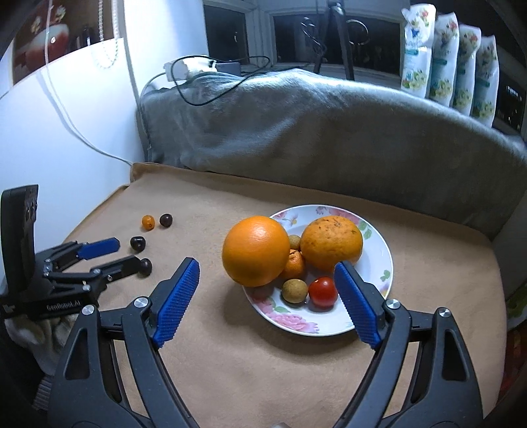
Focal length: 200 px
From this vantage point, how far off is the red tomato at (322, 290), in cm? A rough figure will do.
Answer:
approximately 19 centimetres
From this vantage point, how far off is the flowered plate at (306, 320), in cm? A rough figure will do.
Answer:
approximately 17 centimetres
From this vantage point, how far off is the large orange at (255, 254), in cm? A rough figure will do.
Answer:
approximately 17 centimetres
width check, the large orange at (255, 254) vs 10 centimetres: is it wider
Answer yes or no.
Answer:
no
